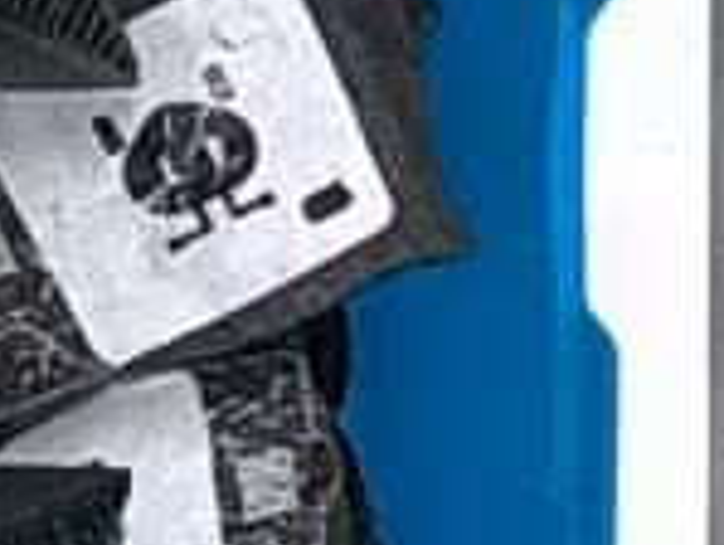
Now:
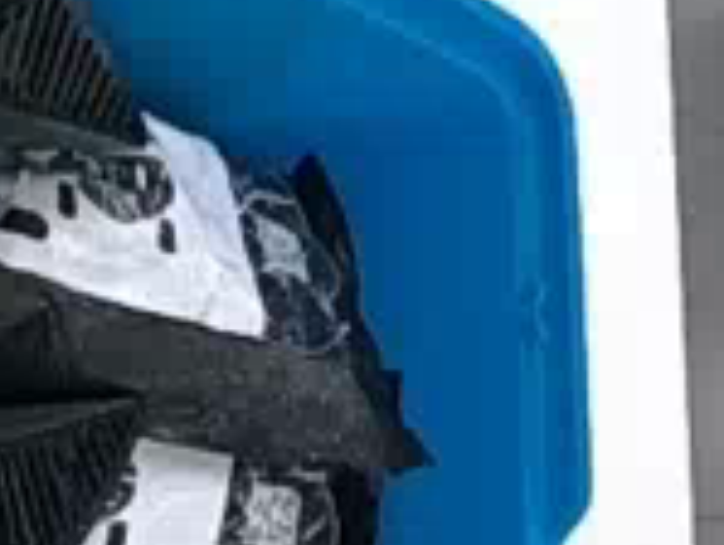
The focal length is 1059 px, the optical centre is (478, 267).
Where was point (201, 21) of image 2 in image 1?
out of view
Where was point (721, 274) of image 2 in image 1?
out of view
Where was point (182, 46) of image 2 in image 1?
out of view
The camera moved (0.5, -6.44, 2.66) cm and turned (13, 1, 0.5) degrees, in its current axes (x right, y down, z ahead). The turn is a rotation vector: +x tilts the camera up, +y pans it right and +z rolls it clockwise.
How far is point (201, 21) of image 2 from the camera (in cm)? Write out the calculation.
In image 1: out of view, so can't triangulate
Estimated depth ≈ 22.2 cm
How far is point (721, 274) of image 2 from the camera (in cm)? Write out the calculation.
In image 1: out of view, so can't triangulate
Estimated depth ≈ 210.6 cm
